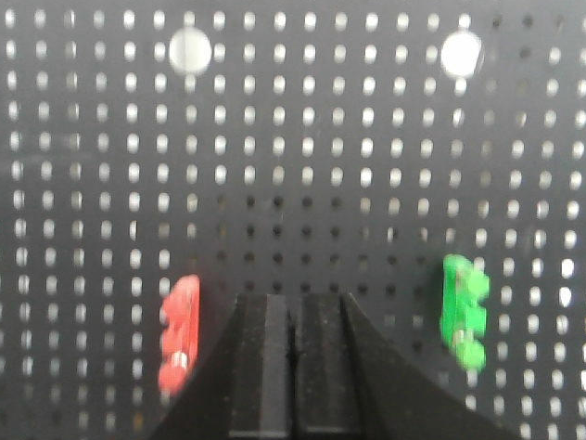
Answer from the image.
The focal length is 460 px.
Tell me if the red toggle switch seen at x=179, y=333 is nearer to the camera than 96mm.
nope
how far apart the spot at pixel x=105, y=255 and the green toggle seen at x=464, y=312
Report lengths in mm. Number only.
197
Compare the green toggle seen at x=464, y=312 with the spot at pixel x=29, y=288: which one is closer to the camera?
green toggle seen at x=464, y=312
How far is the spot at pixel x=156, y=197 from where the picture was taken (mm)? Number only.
259
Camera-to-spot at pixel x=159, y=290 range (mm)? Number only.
267
